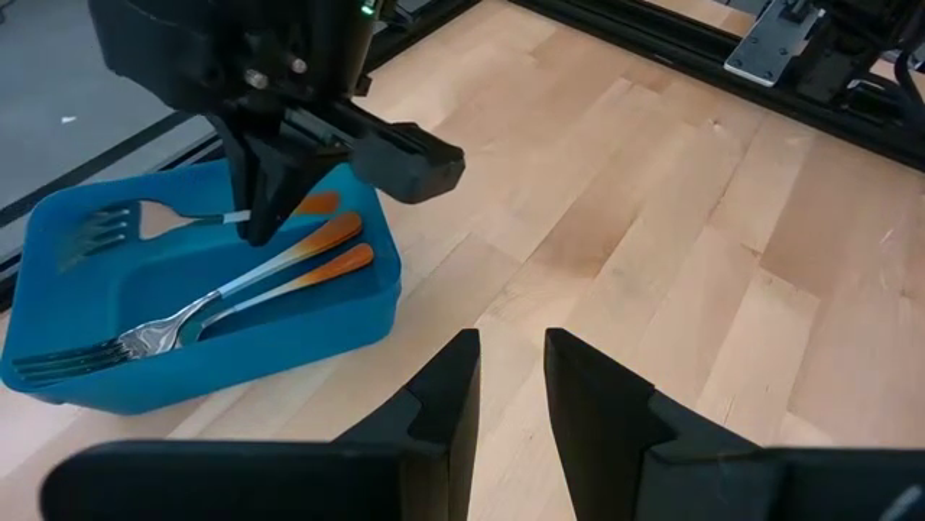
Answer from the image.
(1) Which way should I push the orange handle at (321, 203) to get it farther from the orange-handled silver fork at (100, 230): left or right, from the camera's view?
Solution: Right.
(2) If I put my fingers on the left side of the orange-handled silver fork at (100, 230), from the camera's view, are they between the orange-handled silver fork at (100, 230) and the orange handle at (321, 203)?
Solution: No.
